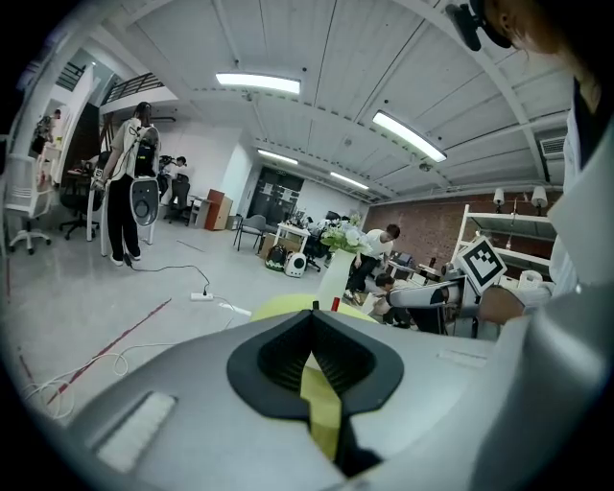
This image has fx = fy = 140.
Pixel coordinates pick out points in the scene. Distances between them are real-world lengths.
A straight line from pixel (262, 151) to pixel (208, 274) would be 3.5 m long.
Pixel (299, 135) sits 3.0 m from the camera.
In this photo, of pixel (252, 300) and pixel (262, 151), the one closer to the camera is pixel (252, 300).
Looking at pixel (208, 274) and pixel (417, 162), what sits nearer the lens is pixel (208, 274).
The estimated depth of pixel (407, 193) from the camera is 3.8 m.
Measured in 3D, the distance from pixel (417, 162) to pixel (407, 193) is 1.9 m.
Judging by eye, pixel (399, 205) is 3.9 m from the camera.
